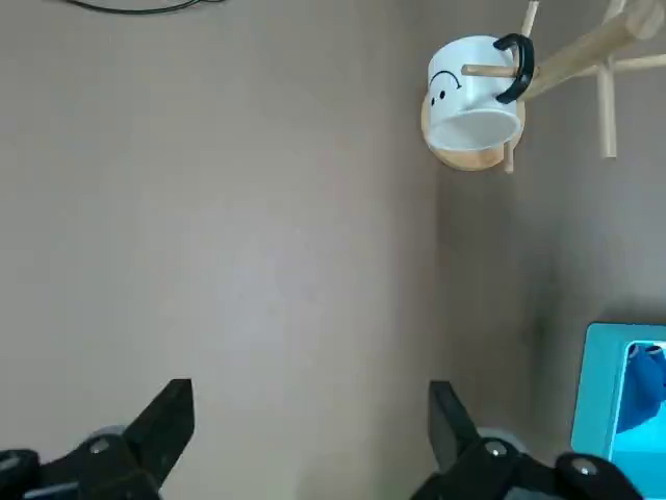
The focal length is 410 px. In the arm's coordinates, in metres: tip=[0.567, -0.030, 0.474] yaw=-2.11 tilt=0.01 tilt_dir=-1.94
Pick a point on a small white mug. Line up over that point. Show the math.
Small white mug: at (475, 94)
Spot straight below the gripper: (331, 250)
Offset right in the picture: about 0.144 m
Offset up in the picture: about 0.177 m
Picture right, in the arm's axes = (cos(yaw), sin(yaw)) = (cos(-2.11), sin(-2.11)) = (-0.513, -0.858)
Picture up, in the arm's axes = (-sin(yaw), cos(yaw)) = (0.858, -0.513)
Move = offset right * picture right + offset up * picture up = 0.144 * (-0.513, -0.858) + 0.177 * (0.858, -0.513) = (0.078, -0.214) m
New position = tip + move = (0.567, -0.030) + (0.078, -0.214) = (0.645, -0.244) m
Distance to move = sqrt(0.078^2 + (-0.214)^2) = 0.228 m
Lined up already (within 0.02 m)? 0.228 >= 0.02, so no
